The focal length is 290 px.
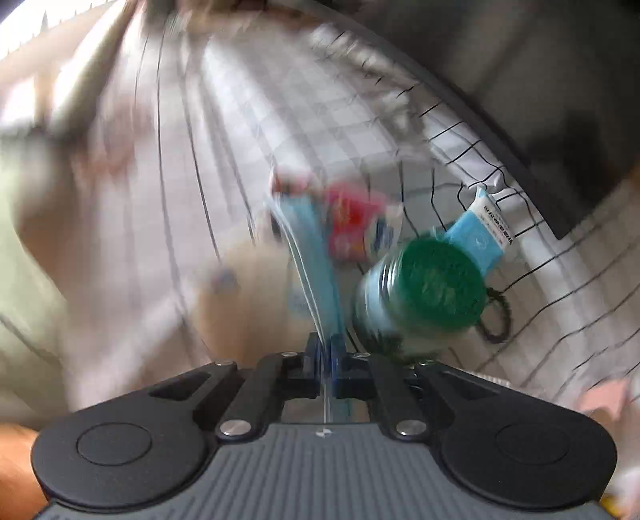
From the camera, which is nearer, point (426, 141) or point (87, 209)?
point (87, 209)

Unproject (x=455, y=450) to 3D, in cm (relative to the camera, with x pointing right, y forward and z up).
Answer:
(2.7, 4.9, -3.5)

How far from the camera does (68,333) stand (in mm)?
170

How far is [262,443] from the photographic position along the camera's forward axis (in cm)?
5.3

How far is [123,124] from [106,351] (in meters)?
0.285

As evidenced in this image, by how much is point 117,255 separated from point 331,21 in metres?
0.469

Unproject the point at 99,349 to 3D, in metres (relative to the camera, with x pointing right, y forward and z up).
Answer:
(-0.162, 0.173, -0.054)

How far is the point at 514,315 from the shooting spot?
25.5 cm

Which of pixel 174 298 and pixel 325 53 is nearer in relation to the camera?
pixel 174 298

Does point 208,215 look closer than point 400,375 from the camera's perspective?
No

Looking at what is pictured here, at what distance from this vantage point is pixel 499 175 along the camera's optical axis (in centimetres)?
29.7

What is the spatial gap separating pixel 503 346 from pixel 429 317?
14.1 cm

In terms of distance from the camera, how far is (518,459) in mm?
42

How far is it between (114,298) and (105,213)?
8.8cm

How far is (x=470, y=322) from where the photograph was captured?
15.6 cm

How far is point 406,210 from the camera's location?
0.282m

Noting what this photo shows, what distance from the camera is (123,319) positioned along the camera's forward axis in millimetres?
187

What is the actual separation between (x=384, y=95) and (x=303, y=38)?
159 mm

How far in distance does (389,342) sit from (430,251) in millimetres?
63

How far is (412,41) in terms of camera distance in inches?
11.02

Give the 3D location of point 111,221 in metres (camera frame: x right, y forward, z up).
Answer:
(-0.186, 0.219, 0.048)

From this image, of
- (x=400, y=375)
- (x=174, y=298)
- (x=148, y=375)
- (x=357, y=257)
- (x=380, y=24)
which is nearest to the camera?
(x=400, y=375)

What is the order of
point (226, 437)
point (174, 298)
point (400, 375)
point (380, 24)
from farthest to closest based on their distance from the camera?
point (380, 24)
point (174, 298)
point (400, 375)
point (226, 437)
